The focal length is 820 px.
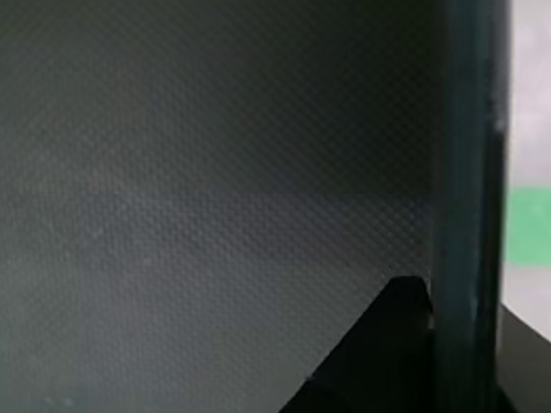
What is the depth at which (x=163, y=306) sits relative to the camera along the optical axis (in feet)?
0.547

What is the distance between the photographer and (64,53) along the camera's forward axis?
15.7 cm

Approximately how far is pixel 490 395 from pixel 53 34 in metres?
0.115

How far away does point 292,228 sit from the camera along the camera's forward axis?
0.155 meters

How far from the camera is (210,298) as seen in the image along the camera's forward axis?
0.163 metres

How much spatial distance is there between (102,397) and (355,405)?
0.118 m

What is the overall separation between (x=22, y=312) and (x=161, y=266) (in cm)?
3.4

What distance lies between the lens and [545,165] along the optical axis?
0.188 m

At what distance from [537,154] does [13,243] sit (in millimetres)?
117

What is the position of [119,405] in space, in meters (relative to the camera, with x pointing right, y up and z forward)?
(-0.032, -0.041, 0.177)

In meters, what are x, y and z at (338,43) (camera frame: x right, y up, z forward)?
(0.011, 0.029, 0.143)

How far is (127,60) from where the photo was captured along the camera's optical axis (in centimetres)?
15.4

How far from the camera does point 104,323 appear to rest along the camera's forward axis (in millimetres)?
172

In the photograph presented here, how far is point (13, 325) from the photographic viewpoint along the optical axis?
17.8 cm

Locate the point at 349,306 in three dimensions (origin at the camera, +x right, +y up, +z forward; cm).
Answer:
(1.4, -1.9, 15.6)

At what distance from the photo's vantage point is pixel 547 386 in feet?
0.234

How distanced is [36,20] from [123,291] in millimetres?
56

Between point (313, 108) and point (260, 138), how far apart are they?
1.2cm
